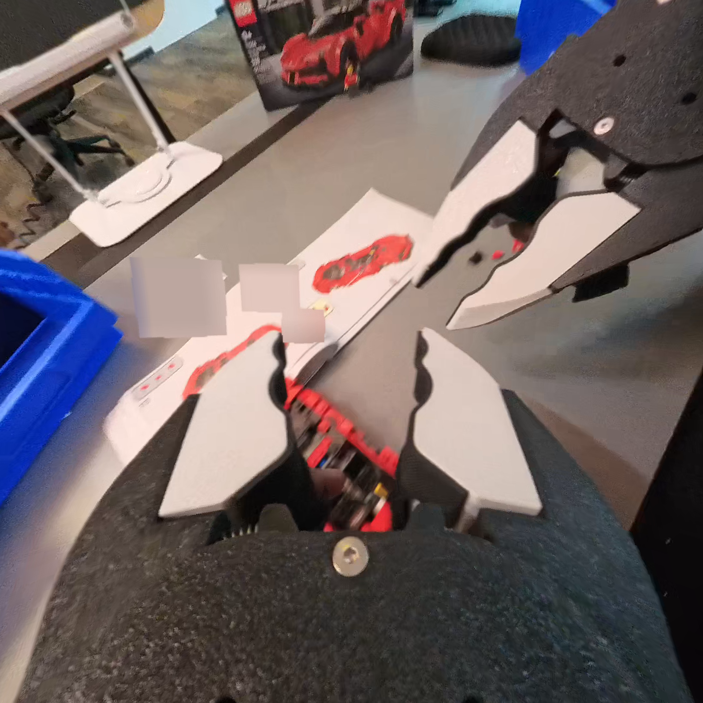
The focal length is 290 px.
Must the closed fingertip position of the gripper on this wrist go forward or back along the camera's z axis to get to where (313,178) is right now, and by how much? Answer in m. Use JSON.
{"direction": "forward", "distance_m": 0.258}

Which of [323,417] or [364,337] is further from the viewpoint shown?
[364,337]

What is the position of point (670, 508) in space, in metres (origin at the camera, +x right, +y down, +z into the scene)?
(0.186, 0.091, 0.172)

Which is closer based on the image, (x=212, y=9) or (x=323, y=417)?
(x=323, y=417)

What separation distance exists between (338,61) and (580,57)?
49.9 centimetres

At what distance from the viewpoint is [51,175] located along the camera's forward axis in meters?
2.286

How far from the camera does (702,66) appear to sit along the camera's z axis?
4.00 inches

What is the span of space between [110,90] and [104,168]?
176.2 cm

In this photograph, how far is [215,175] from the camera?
45.5cm

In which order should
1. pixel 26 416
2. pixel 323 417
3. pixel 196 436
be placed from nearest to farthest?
pixel 196 436, pixel 323 417, pixel 26 416

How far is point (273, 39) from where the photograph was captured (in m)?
0.448

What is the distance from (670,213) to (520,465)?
0.395 feet

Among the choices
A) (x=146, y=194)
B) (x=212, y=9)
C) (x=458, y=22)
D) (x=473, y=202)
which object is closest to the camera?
(x=473, y=202)

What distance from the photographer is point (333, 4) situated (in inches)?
16.48

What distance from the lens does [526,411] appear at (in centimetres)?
8.3

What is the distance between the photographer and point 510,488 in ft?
0.208

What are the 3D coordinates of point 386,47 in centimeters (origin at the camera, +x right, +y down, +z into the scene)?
(5.4, -47.1, 45.6)

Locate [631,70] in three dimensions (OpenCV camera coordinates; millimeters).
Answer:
(107, -108, 113)

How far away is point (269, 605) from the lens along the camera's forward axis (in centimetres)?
4.4

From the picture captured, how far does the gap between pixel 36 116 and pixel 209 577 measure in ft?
8.450

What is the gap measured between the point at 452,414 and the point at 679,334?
255 mm

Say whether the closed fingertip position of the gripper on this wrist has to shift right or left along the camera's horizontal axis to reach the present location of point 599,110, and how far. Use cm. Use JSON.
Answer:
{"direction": "right", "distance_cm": 10.1}

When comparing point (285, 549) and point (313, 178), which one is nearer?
point (285, 549)

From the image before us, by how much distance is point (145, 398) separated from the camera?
275 millimetres

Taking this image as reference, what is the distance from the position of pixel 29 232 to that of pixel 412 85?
2.661 metres

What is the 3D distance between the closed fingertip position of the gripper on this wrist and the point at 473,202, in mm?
97

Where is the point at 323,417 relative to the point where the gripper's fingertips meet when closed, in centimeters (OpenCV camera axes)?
(-2.0, 5.6, 6.9)
